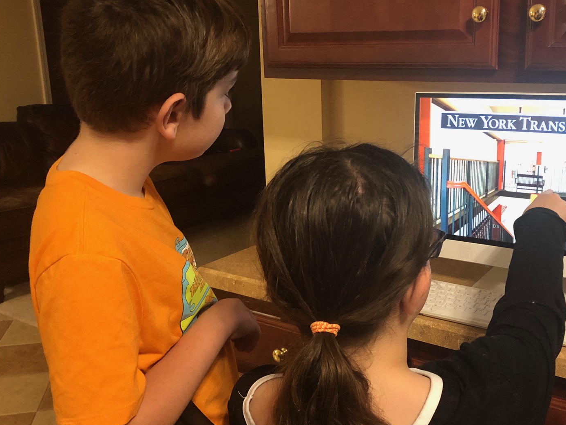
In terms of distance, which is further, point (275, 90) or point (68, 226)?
point (275, 90)

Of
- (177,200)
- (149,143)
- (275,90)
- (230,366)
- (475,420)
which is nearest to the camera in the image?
(475,420)

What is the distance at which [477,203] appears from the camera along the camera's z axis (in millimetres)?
1316

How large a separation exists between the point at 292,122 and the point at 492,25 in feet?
2.50

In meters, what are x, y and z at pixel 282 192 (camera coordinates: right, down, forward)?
(0.00, -0.02, 0.68)

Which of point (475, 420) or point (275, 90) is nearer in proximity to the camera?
point (475, 420)

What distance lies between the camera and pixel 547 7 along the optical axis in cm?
103

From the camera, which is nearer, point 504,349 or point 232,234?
point 504,349

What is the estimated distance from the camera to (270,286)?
0.70 metres

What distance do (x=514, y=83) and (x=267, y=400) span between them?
2.75ft

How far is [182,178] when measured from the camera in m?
4.38

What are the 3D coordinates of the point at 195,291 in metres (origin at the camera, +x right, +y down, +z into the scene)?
(-0.12, 0.11, 0.87)

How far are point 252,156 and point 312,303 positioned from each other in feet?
14.3

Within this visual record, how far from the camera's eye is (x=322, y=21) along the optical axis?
1302mm

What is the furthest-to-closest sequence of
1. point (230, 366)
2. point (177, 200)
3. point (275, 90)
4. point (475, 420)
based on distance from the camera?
point (177, 200) > point (275, 90) > point (230, 366) > point (475, 420)

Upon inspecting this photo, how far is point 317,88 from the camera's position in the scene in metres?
1.70

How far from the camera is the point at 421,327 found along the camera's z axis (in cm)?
116

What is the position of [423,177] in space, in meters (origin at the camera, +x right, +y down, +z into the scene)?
(0.17, -0.04, 0.73)

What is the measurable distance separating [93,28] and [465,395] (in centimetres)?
61

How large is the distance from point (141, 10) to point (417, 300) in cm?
47

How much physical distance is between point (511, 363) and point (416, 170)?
0.83 feet

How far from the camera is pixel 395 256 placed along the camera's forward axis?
659mm

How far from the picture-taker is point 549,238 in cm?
92
